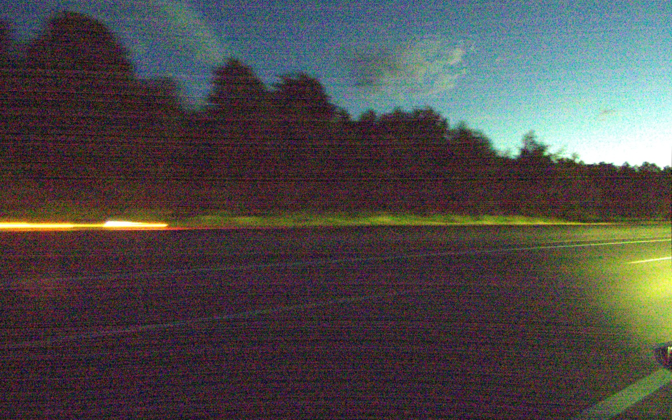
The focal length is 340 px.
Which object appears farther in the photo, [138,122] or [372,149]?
[372,149]

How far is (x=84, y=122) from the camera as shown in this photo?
24182 millimetres

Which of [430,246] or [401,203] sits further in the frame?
[401,203]

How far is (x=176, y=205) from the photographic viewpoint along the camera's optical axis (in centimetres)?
3013

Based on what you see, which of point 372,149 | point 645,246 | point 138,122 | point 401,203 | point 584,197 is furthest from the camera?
point 584,197

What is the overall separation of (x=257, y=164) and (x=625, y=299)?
2995 cm

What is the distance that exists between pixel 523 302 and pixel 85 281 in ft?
26.3

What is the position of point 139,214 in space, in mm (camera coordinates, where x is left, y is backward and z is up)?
(15870, -27420, -127)

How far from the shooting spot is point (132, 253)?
8.37m

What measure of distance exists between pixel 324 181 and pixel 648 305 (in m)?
32.0

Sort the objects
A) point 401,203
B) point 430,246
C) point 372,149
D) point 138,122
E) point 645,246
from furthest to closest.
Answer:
point 401,203, point 372,149, point 138,122, point 645,246, point 430,246

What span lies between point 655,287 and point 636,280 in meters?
0.77

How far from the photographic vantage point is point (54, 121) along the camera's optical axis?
2458 cm

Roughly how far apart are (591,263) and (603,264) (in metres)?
0.32

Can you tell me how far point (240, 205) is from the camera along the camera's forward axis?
33203 millimetres

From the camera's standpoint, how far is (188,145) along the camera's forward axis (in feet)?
105

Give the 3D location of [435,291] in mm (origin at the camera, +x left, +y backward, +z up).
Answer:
(-1805, -6385, -1408)

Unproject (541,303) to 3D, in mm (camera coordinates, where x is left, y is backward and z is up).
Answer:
(-3412, -5776, -1466)

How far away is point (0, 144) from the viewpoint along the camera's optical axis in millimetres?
25316

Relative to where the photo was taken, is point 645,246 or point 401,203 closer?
point 645,246

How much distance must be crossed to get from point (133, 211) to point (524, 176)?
51.7m

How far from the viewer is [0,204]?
1679cm

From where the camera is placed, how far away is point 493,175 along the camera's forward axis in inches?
1905
